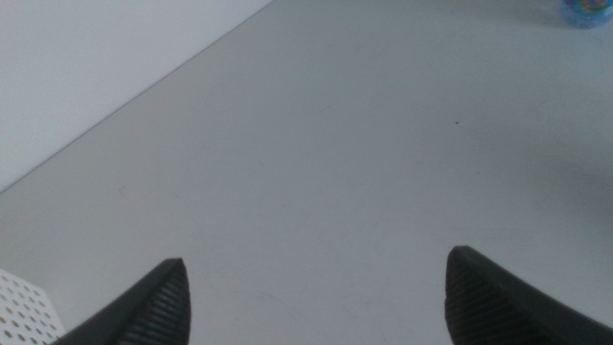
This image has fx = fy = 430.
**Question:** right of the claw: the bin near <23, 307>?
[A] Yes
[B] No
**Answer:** [B] No

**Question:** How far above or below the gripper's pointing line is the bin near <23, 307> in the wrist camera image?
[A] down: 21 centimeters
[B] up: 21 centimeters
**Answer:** [A] down: 21 centimeters

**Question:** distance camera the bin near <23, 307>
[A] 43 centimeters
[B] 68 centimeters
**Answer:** [A] 43 centimeters

